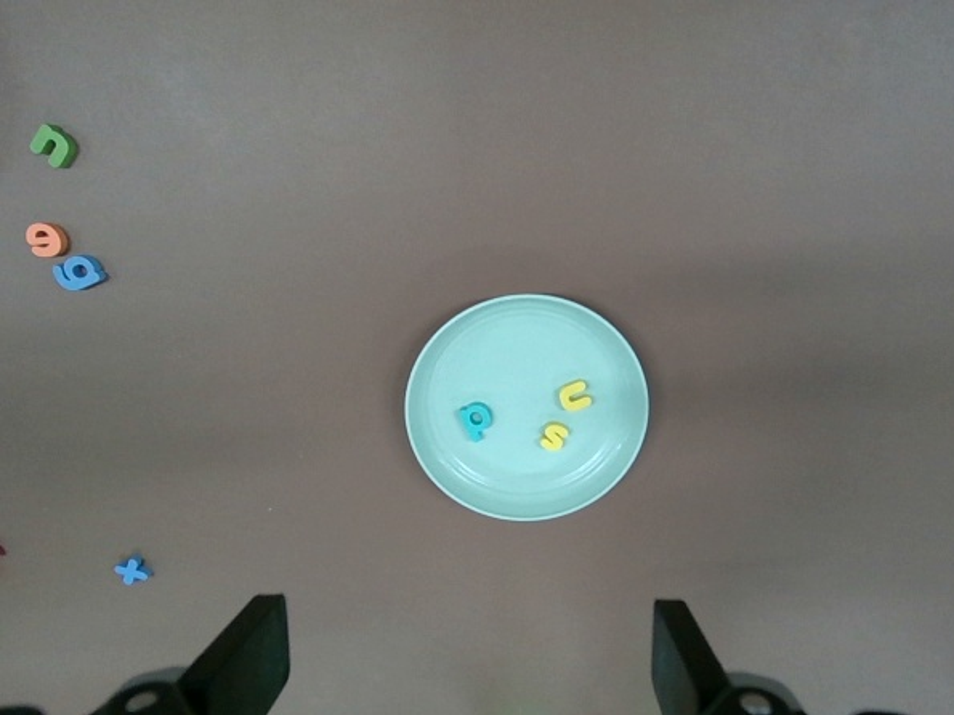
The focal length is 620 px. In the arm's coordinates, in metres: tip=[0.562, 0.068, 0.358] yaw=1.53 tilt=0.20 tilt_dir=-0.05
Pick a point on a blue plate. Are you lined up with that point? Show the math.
Blue plate: pixel (507, 353)
Going straight down, the gripper lands at: (499, 327)
Error right in the image ≈ 0.006 m
Error up in the image ≈ -0.023 m
Image right, in the arm's axes = (cos(yaw), sin(yaw)) = (cos(1.53), sin(1.53)) = (0.041, 0.999)
Image up, in the arm's axes = (-sin(yaw), cos(yaw)) = (-0.999, 0.041)
Move = error right × image right + error up × image up = 0.006 × (0.041, 0.999) + (-0.023) × (-0.999, 0.041) = (0.023, 0.005) m
New position = tip + move = (0.562, 0.068) + (0.023, 0.005) = (0.585, 0.073) m
Distance to move = √(0.023² + 0.005²) = 0.024 m
Lined up (within 0.02 m)? 0.024 ≥ 0.02, so no
